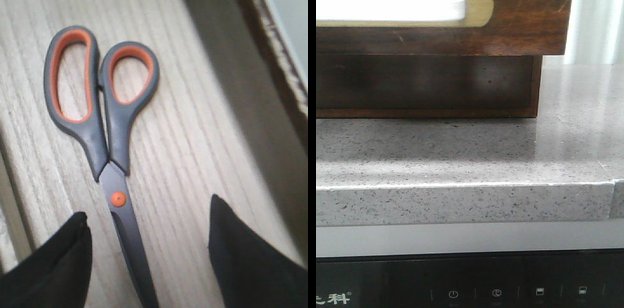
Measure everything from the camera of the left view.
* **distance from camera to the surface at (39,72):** 8 inches.
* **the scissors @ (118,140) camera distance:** 8 inches.
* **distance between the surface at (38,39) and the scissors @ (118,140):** 4 inches.
